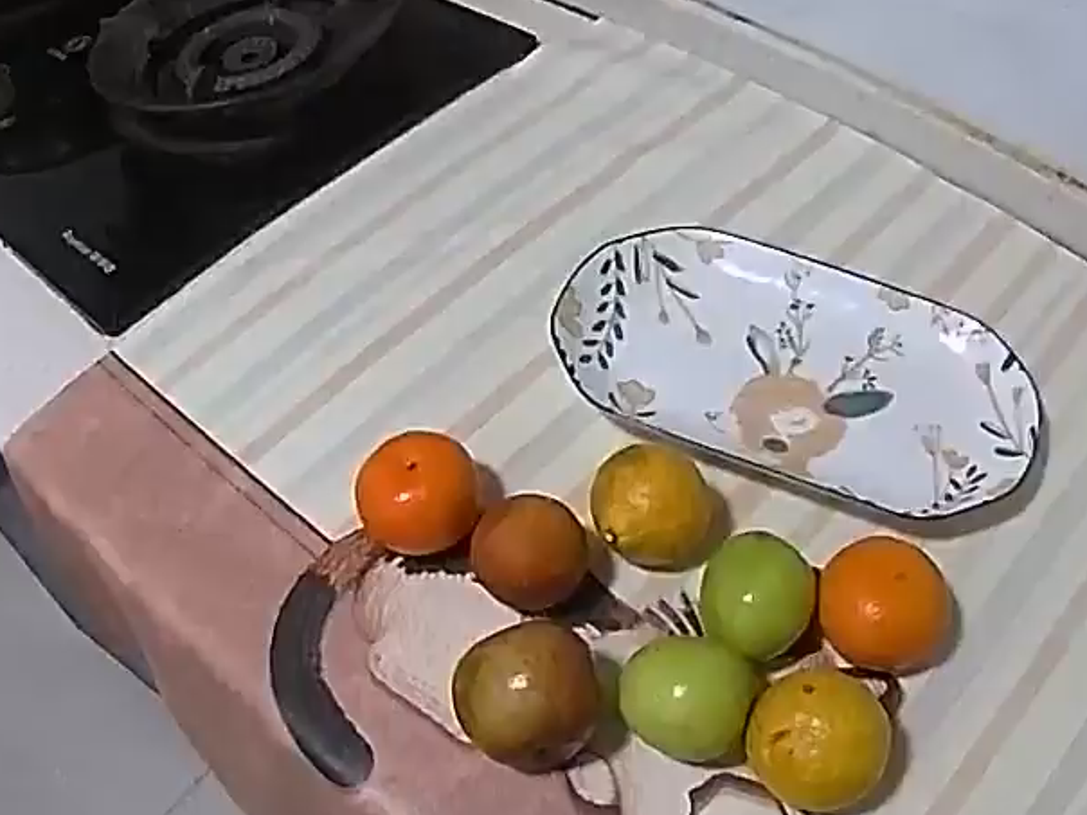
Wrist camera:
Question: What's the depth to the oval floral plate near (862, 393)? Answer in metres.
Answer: The depth is 0.610 m.

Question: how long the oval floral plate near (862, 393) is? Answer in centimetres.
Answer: Somewhere around 28.2 cm.

